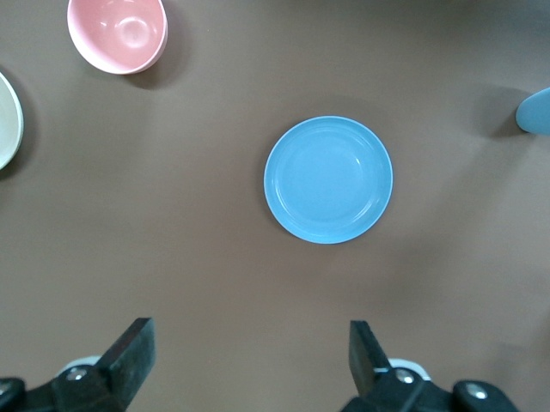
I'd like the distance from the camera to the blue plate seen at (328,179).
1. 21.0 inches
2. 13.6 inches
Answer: 1. 21.0 inches
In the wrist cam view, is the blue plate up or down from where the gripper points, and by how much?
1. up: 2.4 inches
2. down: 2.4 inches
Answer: 1. up: 2.4 inches
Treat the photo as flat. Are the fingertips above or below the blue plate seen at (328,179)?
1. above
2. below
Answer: 2. below
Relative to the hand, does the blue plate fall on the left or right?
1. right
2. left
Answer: 1. right
